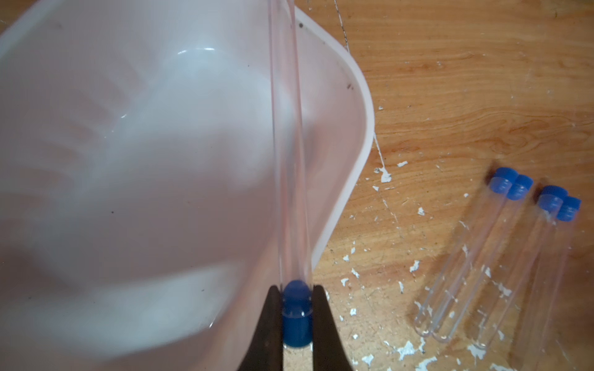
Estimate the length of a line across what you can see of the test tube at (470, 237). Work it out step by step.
Physical size ~ 16.1 cm
Opposite edges: (421, 335), (506, 167)
Size in the image = sqrt((506 - 421)**2 + (335 - 167)**2) = 188 px
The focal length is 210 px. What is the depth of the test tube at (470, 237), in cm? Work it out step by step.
Depth = focal length * physical size / size in the image = 210 * 16.1 / 188 = 18.0 cm
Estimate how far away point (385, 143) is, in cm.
19.0
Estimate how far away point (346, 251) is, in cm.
17.1
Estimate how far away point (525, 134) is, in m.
0.216
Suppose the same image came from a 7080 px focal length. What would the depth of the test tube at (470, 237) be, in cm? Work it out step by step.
Depth = focal length * physical size / size in the image = 7080 * 16.1 / 188 = 606.3 cm
